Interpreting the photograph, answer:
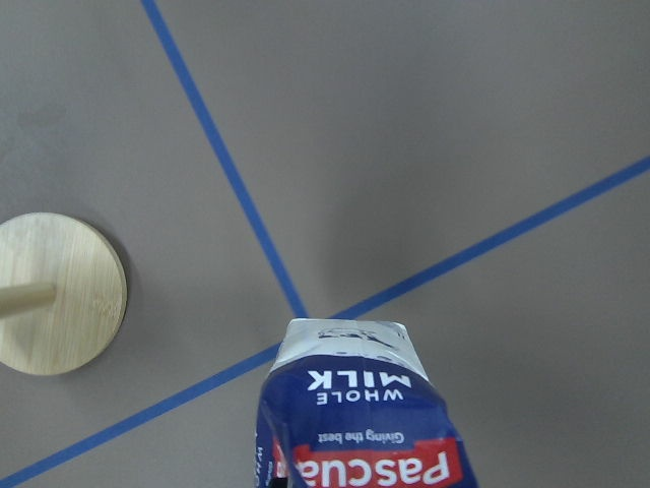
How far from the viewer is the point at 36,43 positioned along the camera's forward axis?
40.5 cm

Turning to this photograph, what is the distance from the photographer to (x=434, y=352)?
40.8 cm

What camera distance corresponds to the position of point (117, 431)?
0.41 m

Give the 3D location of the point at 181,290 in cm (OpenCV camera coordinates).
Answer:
(-12.5, 3.8, 41.0)

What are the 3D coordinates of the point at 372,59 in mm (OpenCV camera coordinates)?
(40, -159, 401)

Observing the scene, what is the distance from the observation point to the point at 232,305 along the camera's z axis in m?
0.41

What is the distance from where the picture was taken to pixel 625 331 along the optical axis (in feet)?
1.33

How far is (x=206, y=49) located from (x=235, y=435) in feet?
1.10

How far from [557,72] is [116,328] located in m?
0.43

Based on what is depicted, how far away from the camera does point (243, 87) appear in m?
0.40

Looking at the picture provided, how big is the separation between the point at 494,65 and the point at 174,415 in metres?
0.41

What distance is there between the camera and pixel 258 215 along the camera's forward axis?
407mm

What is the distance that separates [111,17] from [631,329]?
1.709 feet

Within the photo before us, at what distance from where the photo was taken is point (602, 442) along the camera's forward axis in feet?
1.34

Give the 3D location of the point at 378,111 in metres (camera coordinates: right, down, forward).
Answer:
(0.045, -0.115, 0.402)

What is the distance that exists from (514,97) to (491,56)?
40 millimetres

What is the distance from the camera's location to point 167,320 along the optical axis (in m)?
0.41

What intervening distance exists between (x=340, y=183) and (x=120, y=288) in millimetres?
207
